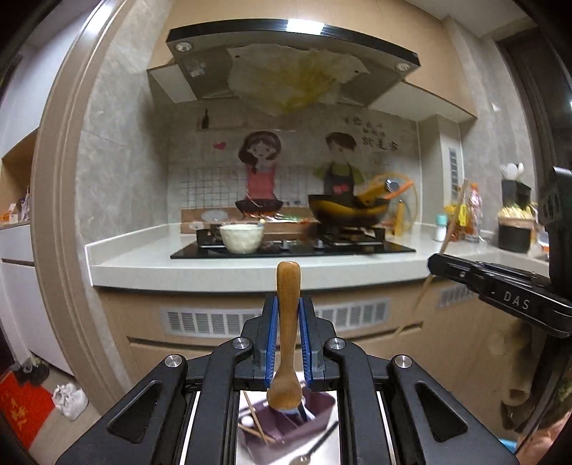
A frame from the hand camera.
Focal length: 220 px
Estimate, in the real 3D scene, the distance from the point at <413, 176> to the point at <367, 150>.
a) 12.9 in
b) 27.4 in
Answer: a)
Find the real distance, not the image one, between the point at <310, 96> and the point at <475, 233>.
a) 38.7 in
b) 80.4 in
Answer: a)
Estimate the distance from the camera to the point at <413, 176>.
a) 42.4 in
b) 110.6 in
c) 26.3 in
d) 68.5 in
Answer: a)
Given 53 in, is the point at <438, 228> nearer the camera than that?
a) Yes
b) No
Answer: a)
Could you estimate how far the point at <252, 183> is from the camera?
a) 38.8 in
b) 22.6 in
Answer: a)
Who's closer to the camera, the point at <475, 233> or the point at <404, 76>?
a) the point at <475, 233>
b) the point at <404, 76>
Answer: b)
